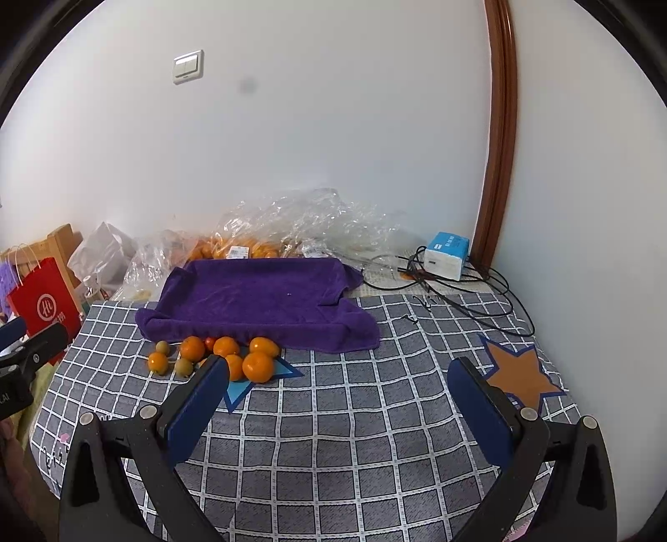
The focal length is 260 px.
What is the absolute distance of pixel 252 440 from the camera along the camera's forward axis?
0.779 ft

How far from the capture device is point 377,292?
0.491 meters

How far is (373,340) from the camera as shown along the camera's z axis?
14.64 inches

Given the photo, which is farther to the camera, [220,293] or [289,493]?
[220,293]

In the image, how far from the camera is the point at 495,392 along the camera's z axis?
0.242 ft

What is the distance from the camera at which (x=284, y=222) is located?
59.2 centimetres

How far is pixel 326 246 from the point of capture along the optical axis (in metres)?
0.554

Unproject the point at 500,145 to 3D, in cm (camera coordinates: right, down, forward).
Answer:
(40.8, -35.0, 48.6)

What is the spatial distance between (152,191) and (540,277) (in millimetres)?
1011

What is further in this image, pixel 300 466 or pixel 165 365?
pixel 165 365

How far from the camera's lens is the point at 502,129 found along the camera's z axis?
461 millimetres

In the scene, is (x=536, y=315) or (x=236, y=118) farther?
(x=236, y=118)

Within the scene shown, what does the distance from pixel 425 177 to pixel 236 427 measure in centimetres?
64.4

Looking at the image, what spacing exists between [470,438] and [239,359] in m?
0.306

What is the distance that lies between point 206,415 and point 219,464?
0.207m

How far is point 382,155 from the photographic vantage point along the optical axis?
21.84 inches

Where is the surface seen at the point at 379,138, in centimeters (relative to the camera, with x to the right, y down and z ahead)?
(9.5, -34.3, 53.3)

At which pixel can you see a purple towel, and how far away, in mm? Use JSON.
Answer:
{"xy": [259, 296], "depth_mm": 460}

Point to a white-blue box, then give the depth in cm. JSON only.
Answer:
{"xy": [446, 254], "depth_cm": 51.5}
